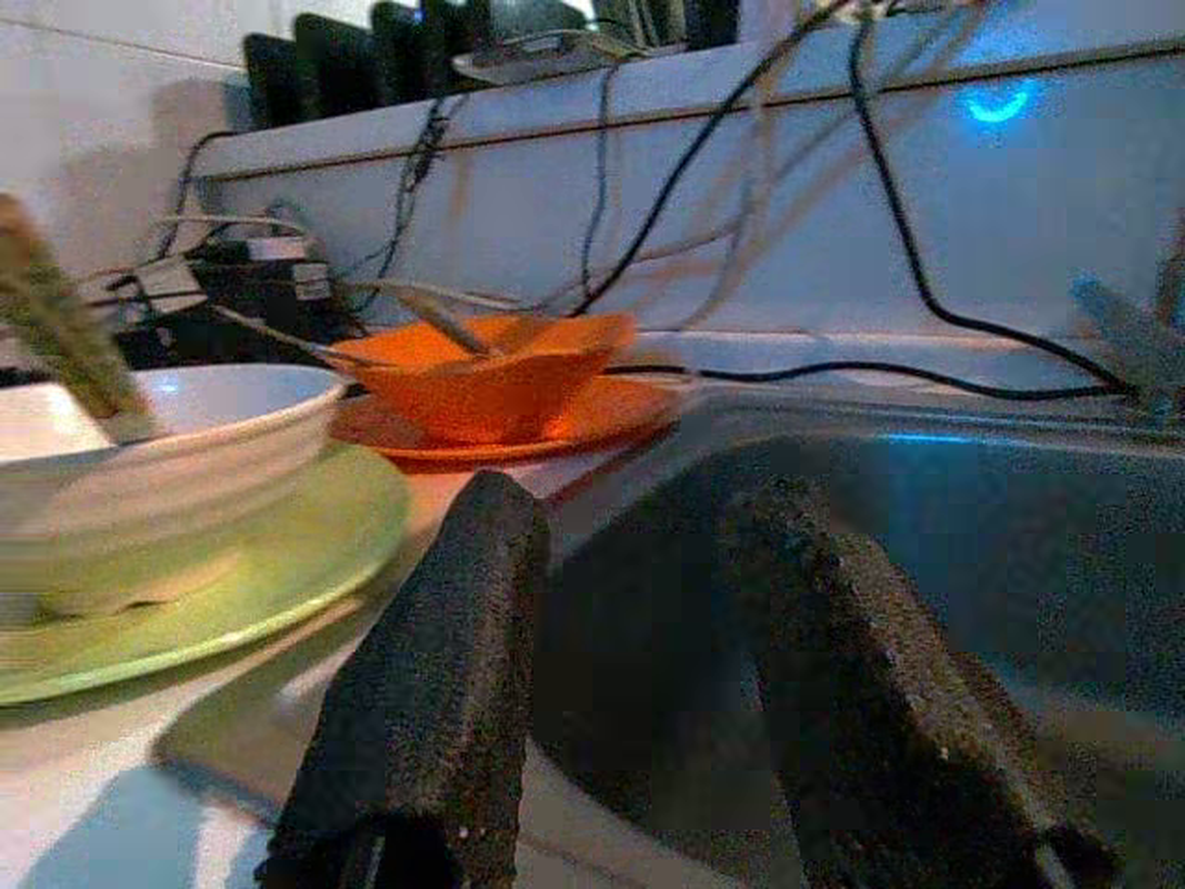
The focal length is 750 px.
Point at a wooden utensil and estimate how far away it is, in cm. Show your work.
Location: (56, 321)
Edges: (25, 349), (88, 307)
Apparent span = sqrt((88 - 25)^2 + (349 - 307)^2) = 76 px
True span ≈ 1.7 cm
Distance = focal length * true span / apparent span = 750 * 1.7 / 76 = 16.8 cm
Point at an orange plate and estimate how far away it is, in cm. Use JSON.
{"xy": [563, 423], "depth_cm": 45.3}
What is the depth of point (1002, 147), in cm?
43.4
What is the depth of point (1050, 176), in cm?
42.8
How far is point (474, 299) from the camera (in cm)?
64.9
